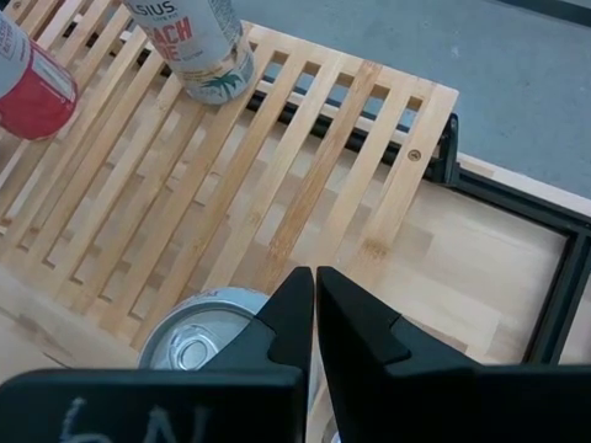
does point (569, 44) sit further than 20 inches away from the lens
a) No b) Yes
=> b
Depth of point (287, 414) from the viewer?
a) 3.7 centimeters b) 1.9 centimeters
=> a
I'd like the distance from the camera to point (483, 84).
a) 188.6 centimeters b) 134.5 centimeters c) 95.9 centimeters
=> b
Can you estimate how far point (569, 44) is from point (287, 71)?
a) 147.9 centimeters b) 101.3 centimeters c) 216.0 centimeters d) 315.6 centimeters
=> a
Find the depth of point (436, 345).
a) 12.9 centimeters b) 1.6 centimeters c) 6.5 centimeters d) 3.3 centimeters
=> c
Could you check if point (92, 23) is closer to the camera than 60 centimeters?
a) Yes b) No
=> a
